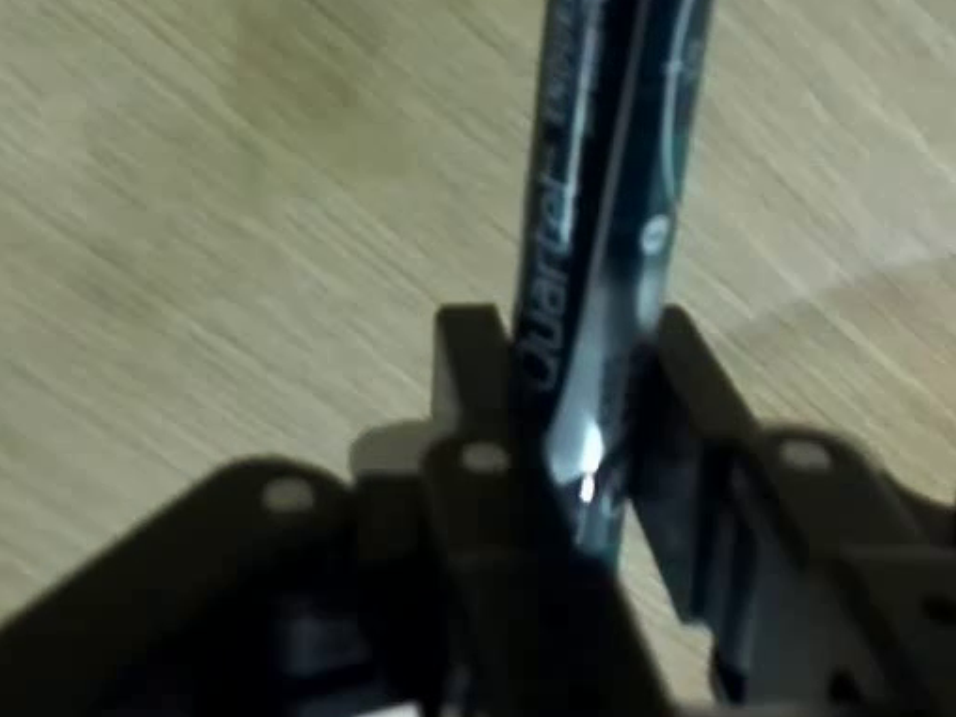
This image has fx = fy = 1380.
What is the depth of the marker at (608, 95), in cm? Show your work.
Actual span ≈ 1.5 cm
Endpoints: (539, 84), (695, 110)
Span in the image = sqrt((695 - 539)^2 + (110 - 84)^2) = 158 px
Depth = focal length * actual span / span in the image = 1380 * 1.5 / 158 = 13.1 cm
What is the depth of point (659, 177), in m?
0.135
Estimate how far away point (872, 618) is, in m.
0.096
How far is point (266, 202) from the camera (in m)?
0.204
